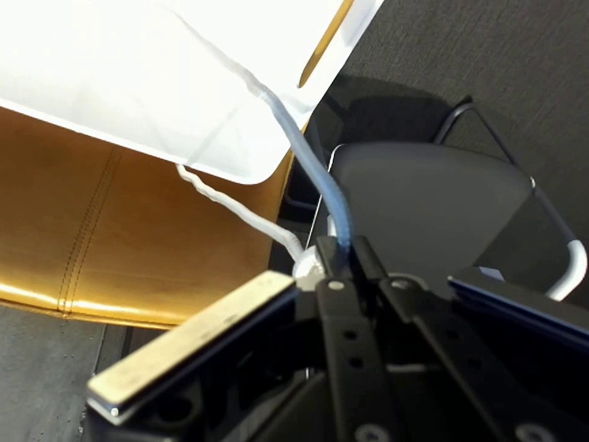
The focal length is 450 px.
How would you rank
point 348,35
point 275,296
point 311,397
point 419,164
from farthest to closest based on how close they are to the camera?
point 419,164
point 348,35
point 275,296
point 311,397

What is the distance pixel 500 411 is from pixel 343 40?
0.345 metres

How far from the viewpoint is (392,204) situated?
1060 mm

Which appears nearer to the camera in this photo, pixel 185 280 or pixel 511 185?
pixel 185 280

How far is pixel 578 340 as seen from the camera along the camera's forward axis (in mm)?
104

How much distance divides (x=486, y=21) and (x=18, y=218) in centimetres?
125.0

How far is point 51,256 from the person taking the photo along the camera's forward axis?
395mm

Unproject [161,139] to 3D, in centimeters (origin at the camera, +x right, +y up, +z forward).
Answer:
(-12.4, 7.6, 41.2)

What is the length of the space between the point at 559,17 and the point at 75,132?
130.0 centimetres

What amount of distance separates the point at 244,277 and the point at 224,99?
19.6 cm

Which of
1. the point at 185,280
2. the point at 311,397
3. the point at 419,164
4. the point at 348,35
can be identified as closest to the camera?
the point at 311,397

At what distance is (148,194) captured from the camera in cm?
46.7

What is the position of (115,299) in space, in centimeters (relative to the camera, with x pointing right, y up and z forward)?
(-16.2, -7.1, 39.8)

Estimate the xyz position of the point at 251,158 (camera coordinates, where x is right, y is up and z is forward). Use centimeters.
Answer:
(-4.3, 6.2, 44.6)

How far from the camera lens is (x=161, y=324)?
40.7cm

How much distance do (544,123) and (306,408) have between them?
5.345ft

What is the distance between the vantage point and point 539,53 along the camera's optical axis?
1.313 meters

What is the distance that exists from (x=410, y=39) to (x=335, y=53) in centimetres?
98.3

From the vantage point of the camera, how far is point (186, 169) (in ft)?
1.629

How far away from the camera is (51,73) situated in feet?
1.323

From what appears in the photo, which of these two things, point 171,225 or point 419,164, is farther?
point 419,164

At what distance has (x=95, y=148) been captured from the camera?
1.544ft

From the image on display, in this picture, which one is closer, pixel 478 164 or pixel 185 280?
pixel 185 280
